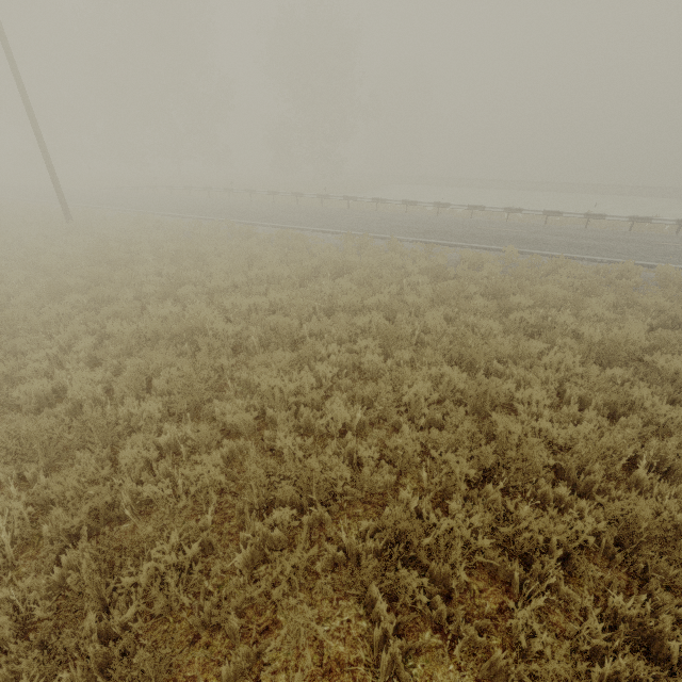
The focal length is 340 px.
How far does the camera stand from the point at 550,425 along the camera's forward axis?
15.3ft

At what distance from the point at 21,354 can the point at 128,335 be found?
7.16 feet

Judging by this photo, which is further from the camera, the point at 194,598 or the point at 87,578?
the point at 194,598

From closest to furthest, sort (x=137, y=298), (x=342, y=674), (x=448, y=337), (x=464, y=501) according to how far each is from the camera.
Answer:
(x=342, y=674) < (x=464, y=501) < (x=448, y=337) < (x=137, y=298)

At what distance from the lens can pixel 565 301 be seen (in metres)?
8.62

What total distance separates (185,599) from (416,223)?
18182 millimetres

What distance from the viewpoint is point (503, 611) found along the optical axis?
312 cm

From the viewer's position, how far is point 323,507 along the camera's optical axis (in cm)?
399

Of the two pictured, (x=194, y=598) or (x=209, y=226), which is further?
(x=209, y=226)

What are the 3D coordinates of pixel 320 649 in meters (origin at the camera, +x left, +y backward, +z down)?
(0.17, -2.85, 2.58)

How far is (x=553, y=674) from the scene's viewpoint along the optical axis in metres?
2.49

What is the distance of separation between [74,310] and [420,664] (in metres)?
8.70

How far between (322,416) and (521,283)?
7.71 meters

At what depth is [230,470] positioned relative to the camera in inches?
162

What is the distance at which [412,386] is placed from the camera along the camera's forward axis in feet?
18.1

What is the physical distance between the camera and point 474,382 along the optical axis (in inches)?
209

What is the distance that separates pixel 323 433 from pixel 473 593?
255cm

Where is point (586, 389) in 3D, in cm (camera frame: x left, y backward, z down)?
(-407, -565, 80)

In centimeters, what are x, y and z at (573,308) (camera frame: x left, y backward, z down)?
(-583, -854, -81)

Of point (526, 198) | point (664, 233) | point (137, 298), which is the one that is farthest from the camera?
point (526, 198)
